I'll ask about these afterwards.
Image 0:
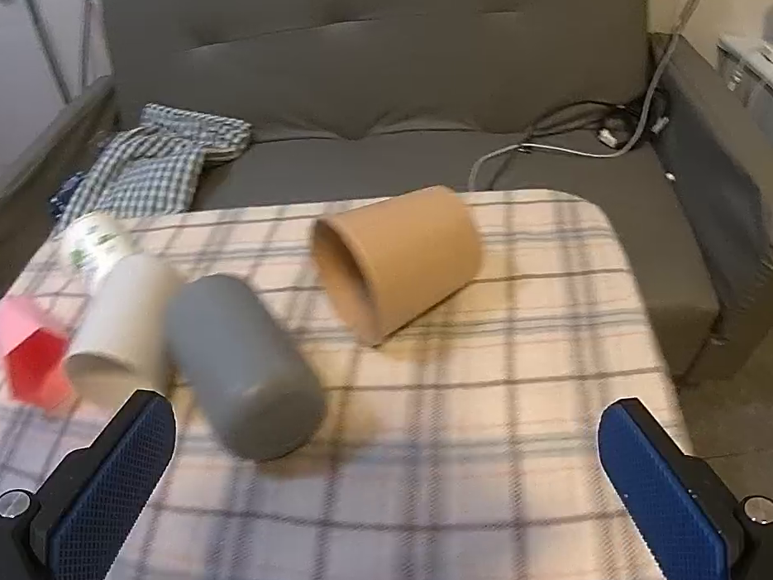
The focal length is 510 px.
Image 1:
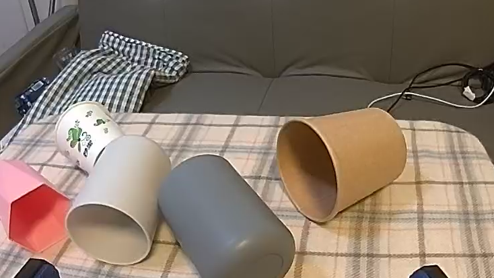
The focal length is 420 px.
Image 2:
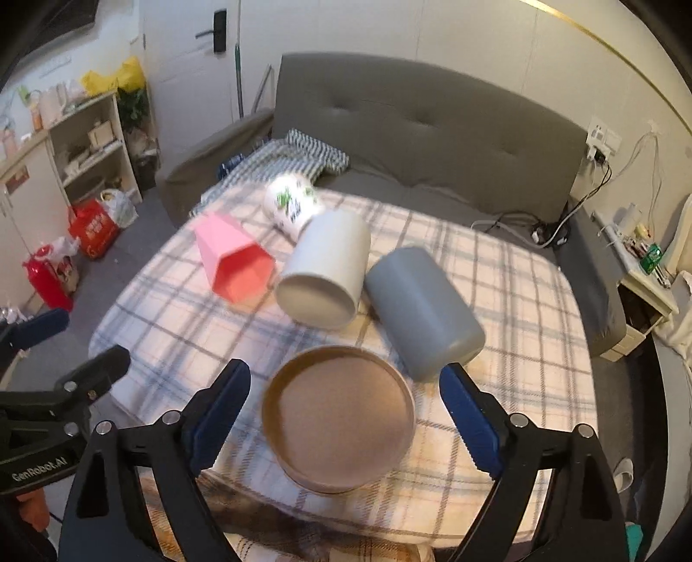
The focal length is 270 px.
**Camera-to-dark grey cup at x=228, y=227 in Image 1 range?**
27.1 cm.

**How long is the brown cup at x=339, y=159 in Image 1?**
11.6 cm.

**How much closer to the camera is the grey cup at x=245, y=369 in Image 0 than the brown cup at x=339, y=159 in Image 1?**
5.1 cm.

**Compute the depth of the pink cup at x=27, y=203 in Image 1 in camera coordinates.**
33.9 cm.

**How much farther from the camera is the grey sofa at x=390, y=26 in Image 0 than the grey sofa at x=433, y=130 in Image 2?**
15.8 cm.

